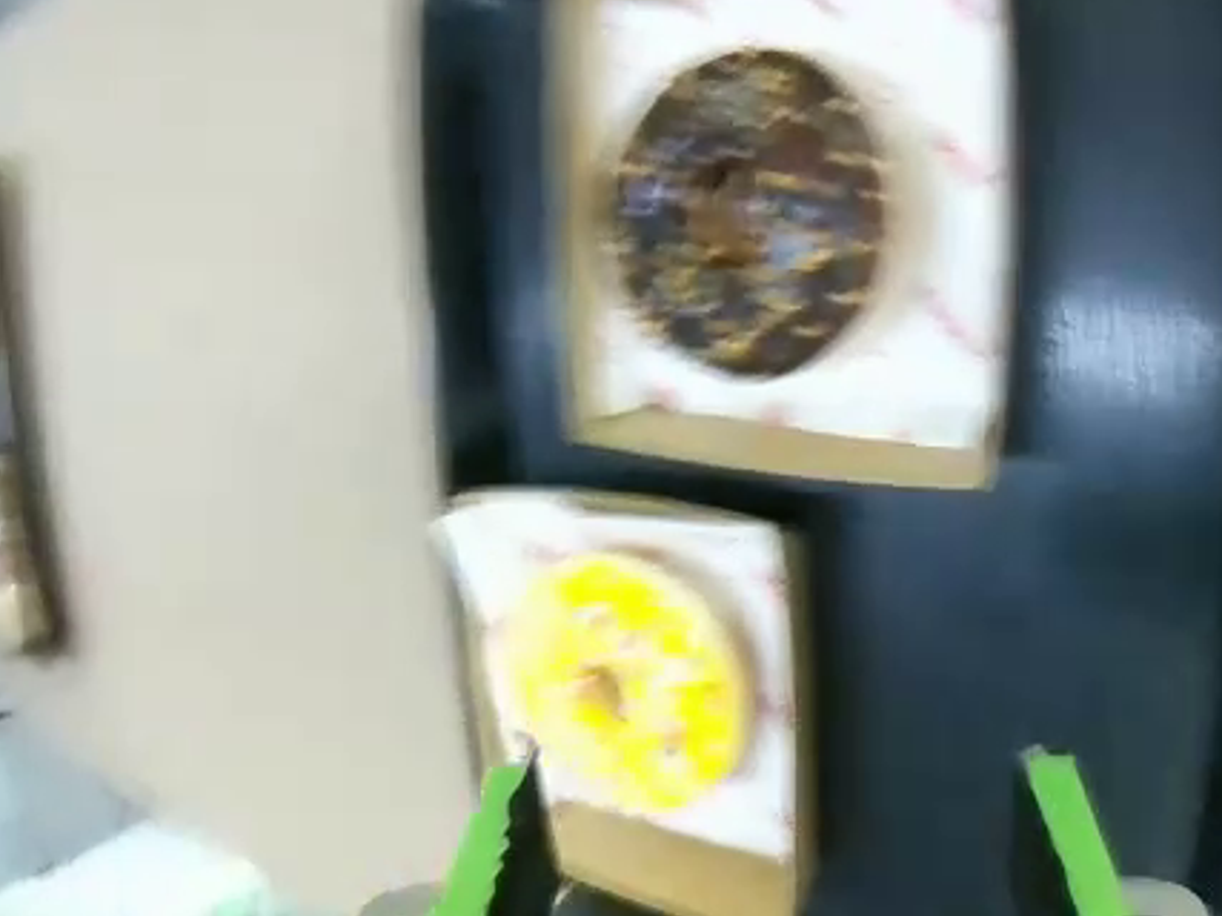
### is the yellow donut at (625, 679) more than 7 cm across
1) No 2) Yes
2

### In this photo, would you say the dark chocolate donut at (745, 207) is down or up from the yellow donut at (625, 679)?
1) down 2) up
2

